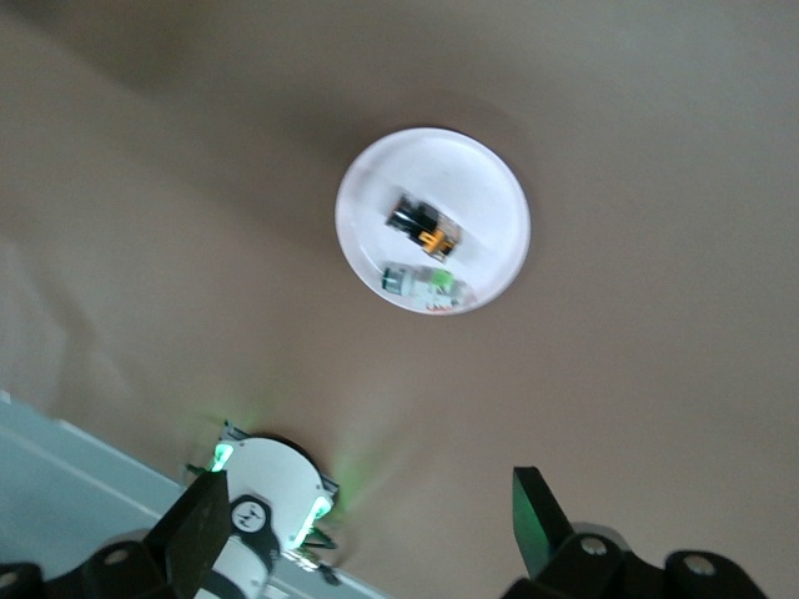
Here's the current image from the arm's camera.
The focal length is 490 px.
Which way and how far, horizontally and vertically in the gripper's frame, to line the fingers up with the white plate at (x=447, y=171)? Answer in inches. Right: 2.2 inches, up: 5.7 inches.
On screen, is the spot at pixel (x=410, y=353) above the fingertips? Yes.
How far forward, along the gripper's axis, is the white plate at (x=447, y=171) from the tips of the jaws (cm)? Approx. 29.7 centimetres.
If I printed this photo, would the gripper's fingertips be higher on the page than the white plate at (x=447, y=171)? No.
